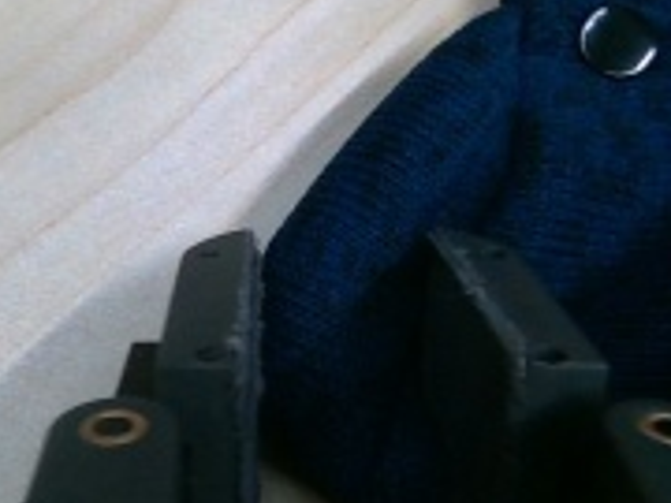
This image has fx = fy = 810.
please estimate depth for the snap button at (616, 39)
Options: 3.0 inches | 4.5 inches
4.5 inches
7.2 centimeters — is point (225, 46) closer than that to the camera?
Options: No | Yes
No
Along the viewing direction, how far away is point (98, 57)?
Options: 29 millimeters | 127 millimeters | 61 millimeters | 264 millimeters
127 millimeters
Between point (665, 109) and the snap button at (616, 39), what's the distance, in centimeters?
1.4 centimeters.
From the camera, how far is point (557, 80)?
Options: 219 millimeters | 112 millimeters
112 millimeters
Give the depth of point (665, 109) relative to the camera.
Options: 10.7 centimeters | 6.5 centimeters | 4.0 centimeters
10.7 centimeters
